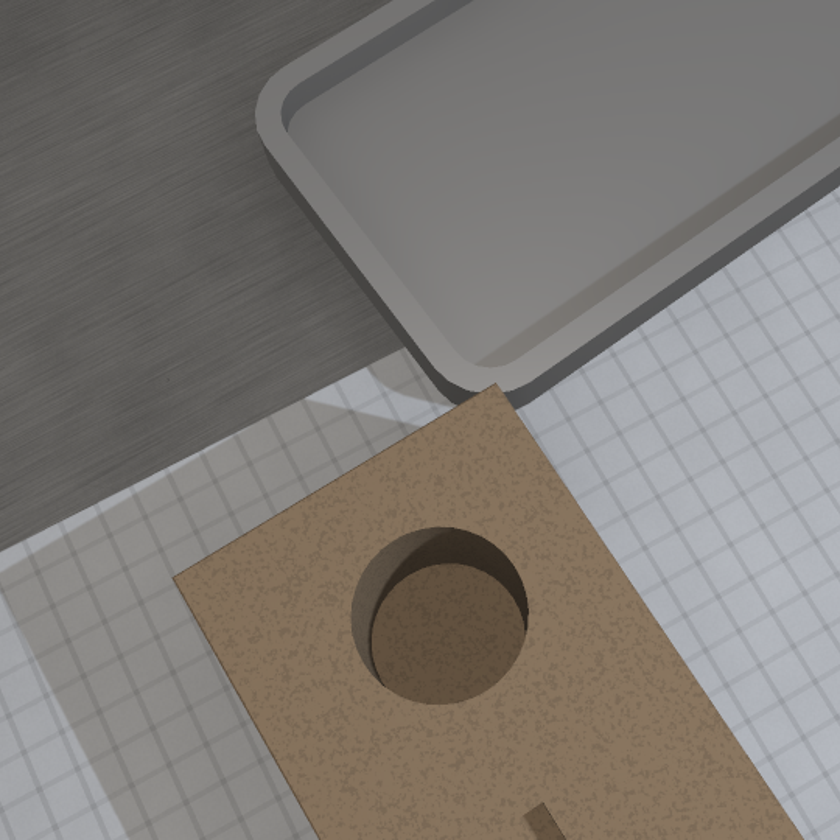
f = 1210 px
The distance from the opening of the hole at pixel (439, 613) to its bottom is 4.6 cm.
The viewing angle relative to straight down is 18°.
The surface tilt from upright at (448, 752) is 90°.
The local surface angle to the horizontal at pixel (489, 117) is 0°.
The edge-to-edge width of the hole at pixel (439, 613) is 4.1 cm.
